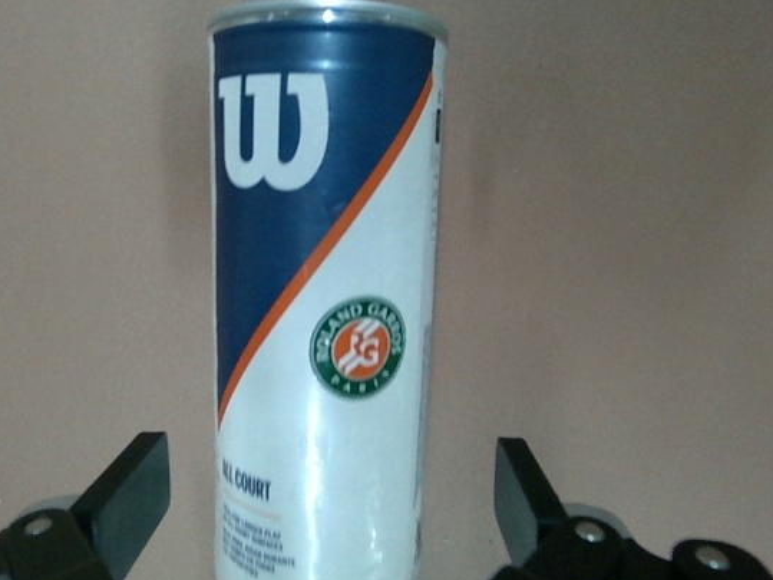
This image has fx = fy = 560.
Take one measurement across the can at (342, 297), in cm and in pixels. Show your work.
Physical size: about 6.6 cm
Edges: (215, 297), (432, 297)
Size in the image = 432 - 215 = 217 px
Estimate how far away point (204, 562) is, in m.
0.249
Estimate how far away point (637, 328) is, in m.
0.232
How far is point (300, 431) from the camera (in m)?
0.160
